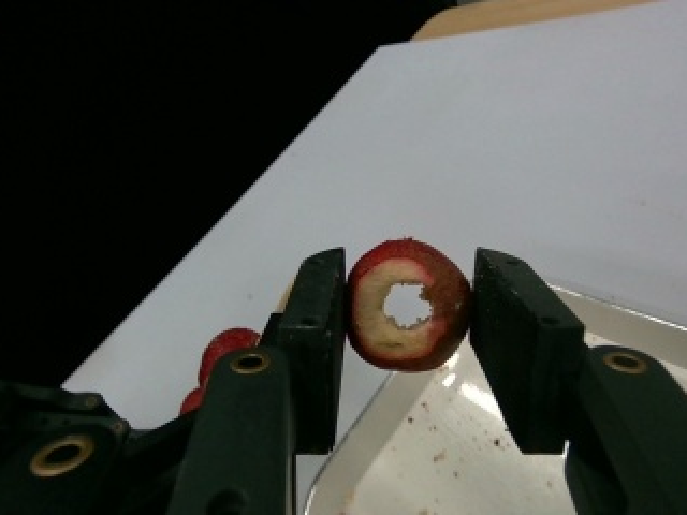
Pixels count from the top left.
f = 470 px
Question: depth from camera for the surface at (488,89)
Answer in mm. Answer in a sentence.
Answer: The z-distance from the camera to the surface at (488,89) is 362 mm.

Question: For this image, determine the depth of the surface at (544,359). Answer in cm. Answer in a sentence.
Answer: Along the camera's viewing axis, the surface at (544,359) is 6.9 cm out.

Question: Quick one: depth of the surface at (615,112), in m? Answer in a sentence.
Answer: The camera sees the surface at (615,112) at a depth of 0.263 m.

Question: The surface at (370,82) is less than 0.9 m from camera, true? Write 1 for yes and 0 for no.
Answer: 1

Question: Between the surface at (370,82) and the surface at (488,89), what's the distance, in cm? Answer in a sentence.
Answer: A straight line from the surface at (370,82) to the surface at (488,89) would be 18.7 cm long.

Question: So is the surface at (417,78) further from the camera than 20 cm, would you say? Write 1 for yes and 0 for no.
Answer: 1

